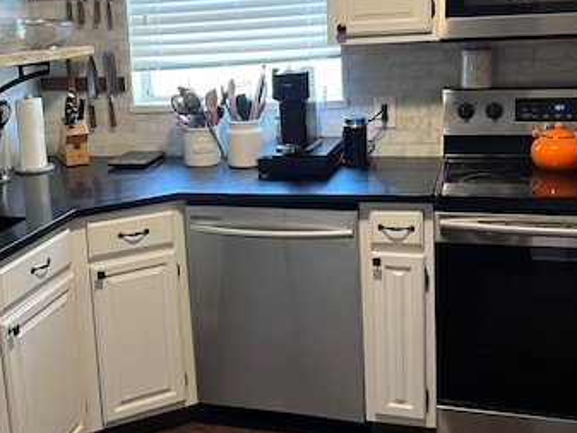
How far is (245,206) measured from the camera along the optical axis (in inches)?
114

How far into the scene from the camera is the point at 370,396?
298 cm

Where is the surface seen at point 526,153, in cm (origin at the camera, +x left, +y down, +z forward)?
(-86, -24, 318)

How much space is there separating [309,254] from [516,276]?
2.14ft

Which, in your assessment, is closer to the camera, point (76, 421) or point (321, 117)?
point (76, 421)

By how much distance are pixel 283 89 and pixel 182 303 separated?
33.9 inches

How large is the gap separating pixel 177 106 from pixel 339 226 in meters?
0.91

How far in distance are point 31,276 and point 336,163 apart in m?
1.24

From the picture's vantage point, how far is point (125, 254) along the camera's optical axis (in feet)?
9.50

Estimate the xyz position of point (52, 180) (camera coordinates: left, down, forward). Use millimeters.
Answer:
(920, -138, 3202)

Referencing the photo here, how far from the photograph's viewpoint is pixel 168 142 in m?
3.61

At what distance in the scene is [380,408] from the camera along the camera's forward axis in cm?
299

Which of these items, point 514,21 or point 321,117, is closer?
point 514,21

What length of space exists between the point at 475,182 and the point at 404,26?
0.60m

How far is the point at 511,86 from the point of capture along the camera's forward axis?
3195 millimetres

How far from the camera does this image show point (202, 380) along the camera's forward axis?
10.2ft

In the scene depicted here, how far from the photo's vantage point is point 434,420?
2959 millimetres

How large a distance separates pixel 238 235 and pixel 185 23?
1.10 metres

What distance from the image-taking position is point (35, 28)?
3.14 metres

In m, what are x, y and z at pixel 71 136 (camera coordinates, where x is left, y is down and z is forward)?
(0.91, -0.33, 3.43)
